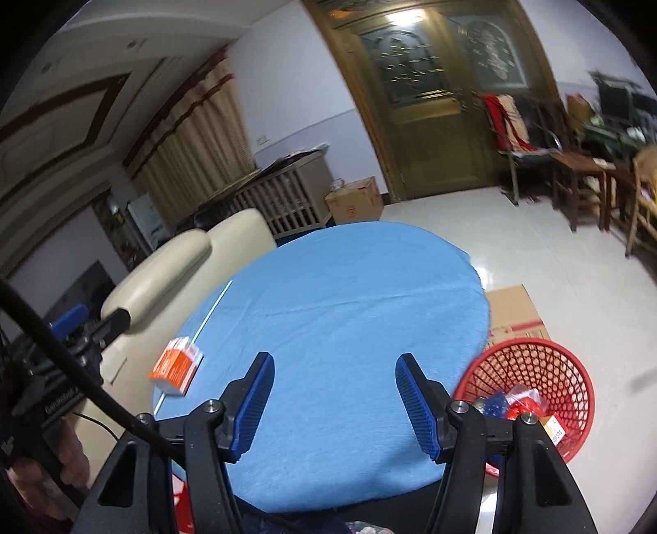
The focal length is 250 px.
(1) Which one is closer up, the round blue-clothed table at (349, 296) or the spot at pixel (418, 179)? Tell me briefly.
Solution: The round blue-clothed table at (349, 296) is closest.
(2) Which one is closer up, the orange-and-white carton at (175, 365) or the spot at pixel (462, 106)? Tell me briefly.
Solution: The orange-and-white carton at (175, 365) is closest.
(3) Which one is closer up, the spot at pixel (157, 294) or the spot at pixel (163, 132)? Tell me briefly.
Solution: The spot at pixel (157, 294) is closest.
(4) Which one is closer up, the spot at pixel (207, 214) or the spot at pixel (480, 374)? Tell me briefly.
Solution: The spot at pixel (480, 374) is closest.
(5) Camera-to-spot at pixel (376, 173) range? In centimeters, please. Roughly is fine. Tell me briefly.
Solution: It's roughly 251 cm from the lens.
